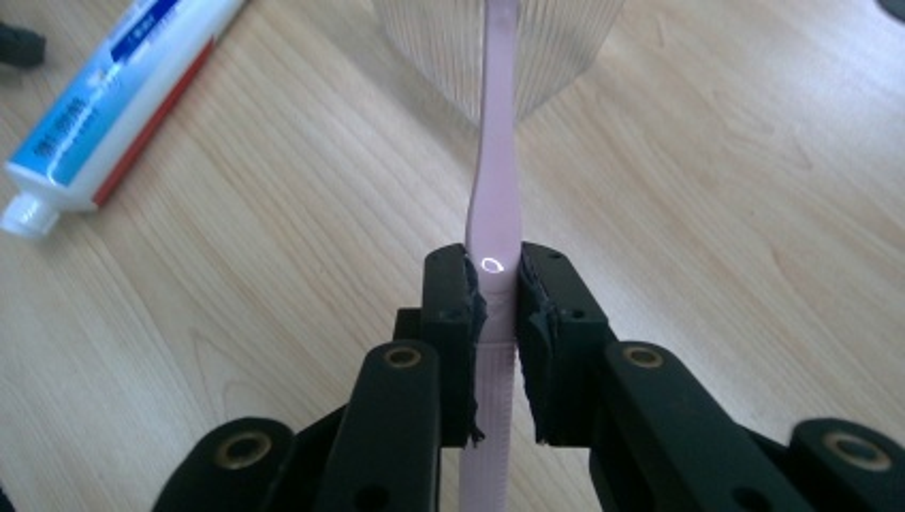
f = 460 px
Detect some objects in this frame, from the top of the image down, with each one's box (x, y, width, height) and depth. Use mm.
- toothpaste tube: [0, 0, 245, 239]; 221 mm
- black plastic part: [517, 243, 100, 203]; 92 mm
- black plastic part: [314, 341, 126, 171]; 64 mm
- black plastic part: [602, 341, 211, 171]; 65 mm
- black plastic part: [154, 418, 141, 94]; 67 mm
- black plastic part: [785, 418, 120, 94]; 65 mm

